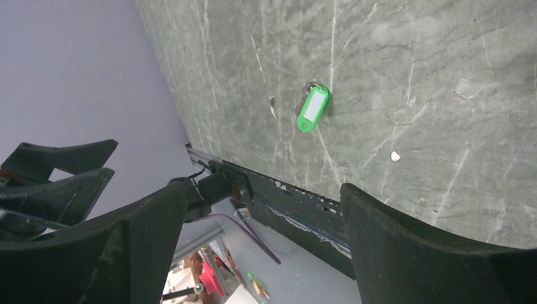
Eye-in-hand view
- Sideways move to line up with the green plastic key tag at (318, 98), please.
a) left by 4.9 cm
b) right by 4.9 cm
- b)
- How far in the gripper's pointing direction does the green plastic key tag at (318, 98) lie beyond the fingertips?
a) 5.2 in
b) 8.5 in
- a)
